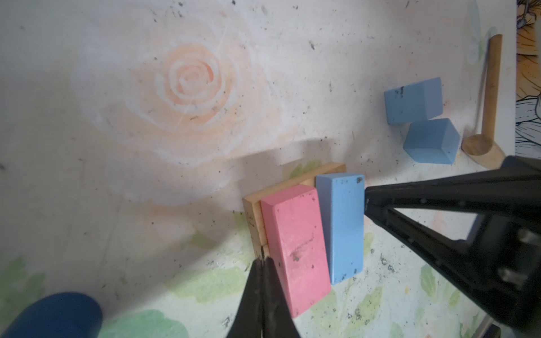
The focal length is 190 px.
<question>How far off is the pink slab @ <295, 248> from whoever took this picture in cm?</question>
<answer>9.8 centimetres</answer>
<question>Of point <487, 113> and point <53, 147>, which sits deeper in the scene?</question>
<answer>Point <487, 113></answer>
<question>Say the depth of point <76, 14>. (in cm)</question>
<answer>7.9 centimetres</answer>
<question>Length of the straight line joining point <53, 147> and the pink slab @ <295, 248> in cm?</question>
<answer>11.4 centimetres</answer>
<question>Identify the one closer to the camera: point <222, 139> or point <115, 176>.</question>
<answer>Point <115, 176></answer>
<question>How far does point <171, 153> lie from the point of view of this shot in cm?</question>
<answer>9.7 centimetres</answer>
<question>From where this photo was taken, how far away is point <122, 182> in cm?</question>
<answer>8.9 centimetres</answer>
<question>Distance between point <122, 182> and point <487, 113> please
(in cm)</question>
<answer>41.8 centimetres</answer>
